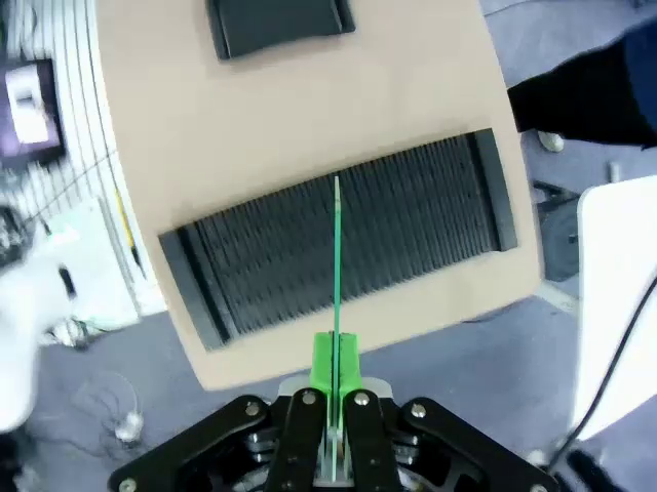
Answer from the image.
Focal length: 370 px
So how far away from us is the slotted rack @ (421,231) in this picture, in centimeters?
Answer:
about 50.3cm
For my depth test, please say which of the spot at (433,18) and the spot at (380,414) is the farther object.
Answer:
the spot at (433,18)
Does the spot at (69,121) or the spot at (386,183) sit farther from the camera?
Answer:
the spot at (69,121)
For this image, determine the depth of the spot at (485,273). Answer in centimeters.
Answer:
about 54.5cm
